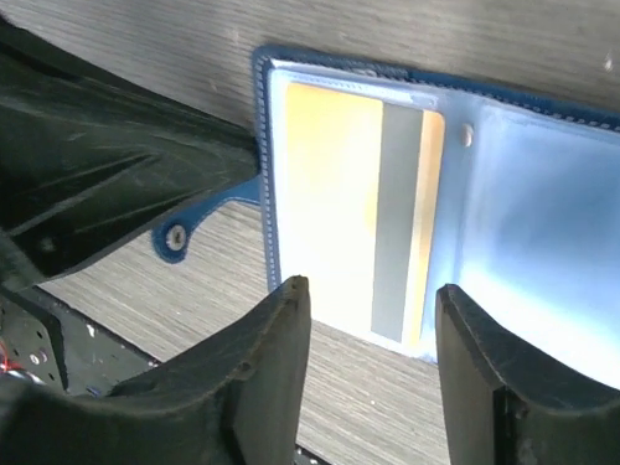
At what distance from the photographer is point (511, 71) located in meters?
0.138

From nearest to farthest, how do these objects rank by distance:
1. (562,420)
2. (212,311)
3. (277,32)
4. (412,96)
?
(562,420), (412,96), (277,32), (212,311)

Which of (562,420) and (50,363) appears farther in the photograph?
(50,363)

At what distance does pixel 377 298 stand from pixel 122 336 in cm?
20.8

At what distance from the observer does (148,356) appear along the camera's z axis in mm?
333

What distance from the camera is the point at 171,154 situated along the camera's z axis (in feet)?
0.597

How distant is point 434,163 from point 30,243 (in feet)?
0.407

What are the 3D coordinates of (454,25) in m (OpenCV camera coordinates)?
(0.040, -0.057, 0.142)

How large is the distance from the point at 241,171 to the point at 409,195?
0.215 feet

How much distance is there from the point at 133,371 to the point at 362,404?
176 mm

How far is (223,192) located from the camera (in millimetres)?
215

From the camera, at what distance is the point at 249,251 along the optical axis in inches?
9.22

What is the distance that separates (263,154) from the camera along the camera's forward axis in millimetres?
196

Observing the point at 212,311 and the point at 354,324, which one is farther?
the point at 212,311

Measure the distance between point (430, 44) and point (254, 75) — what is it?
0.066 m

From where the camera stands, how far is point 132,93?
6.93 inches

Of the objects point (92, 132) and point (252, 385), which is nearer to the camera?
point (252, 385)

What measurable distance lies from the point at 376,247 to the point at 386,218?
1.2 centimetres

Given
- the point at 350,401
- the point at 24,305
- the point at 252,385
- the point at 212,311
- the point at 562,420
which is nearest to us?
the point at 562,420

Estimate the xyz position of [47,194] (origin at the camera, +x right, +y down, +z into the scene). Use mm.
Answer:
(-78, -12, 172)

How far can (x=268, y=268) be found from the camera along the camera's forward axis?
0.221 meters

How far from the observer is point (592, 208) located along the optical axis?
131 millimetres

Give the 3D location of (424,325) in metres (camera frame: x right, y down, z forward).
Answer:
(0.040, 0.032, 0.182)
